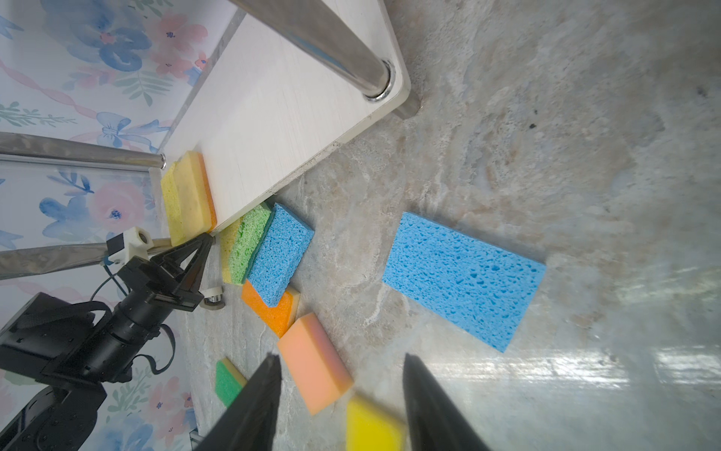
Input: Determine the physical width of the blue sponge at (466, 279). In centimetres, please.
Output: 7.3 centimetres.
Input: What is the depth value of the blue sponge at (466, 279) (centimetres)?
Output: 21.9 centimetres.
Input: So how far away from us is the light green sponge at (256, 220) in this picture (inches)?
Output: 14.1 inches.
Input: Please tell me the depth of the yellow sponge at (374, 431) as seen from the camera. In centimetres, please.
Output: 28.1 centimetres.
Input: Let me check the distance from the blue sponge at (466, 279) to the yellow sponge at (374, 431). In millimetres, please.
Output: 195 millimetres.
